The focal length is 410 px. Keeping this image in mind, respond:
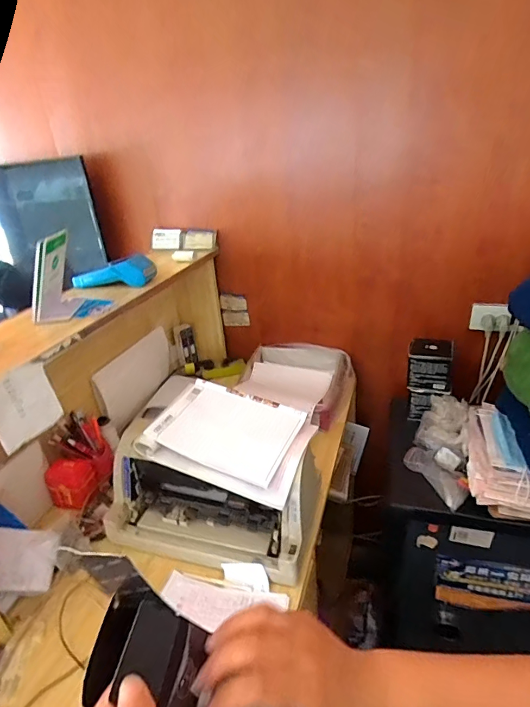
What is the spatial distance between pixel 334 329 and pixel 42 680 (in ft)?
3.299

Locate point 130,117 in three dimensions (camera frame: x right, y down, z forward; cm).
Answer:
(-38.1, -67.0, 115.9)

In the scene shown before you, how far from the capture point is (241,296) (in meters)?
1.275

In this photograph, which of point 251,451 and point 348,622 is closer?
point 251,451

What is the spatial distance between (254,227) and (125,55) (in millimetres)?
542

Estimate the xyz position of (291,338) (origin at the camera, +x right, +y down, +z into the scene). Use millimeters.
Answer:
(85, -47, 1301)

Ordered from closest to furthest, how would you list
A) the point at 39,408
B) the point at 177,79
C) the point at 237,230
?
the point at 39,408 < the point at 177,79 < the point at 237,230

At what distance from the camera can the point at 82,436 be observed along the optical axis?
0.918 m

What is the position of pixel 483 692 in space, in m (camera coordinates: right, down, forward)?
(0.165, 0.257, 0.310)

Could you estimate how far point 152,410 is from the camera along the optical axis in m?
0.987

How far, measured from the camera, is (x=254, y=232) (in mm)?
1204

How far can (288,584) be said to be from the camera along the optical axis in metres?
0.683

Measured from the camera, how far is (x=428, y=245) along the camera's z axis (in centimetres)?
106.1

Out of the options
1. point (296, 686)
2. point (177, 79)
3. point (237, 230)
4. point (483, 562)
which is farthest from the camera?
point (237, 230)

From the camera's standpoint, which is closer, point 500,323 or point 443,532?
point 443,532

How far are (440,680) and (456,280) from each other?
39.40 inches

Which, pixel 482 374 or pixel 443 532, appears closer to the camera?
pixel 443 532

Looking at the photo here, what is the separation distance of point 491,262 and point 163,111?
3.136 feet

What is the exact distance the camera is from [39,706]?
0.556m

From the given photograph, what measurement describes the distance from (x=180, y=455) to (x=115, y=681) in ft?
1.526

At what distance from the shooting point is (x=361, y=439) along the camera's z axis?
4.217 ft

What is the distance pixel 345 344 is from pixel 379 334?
10.7 cm

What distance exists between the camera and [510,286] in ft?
3.689
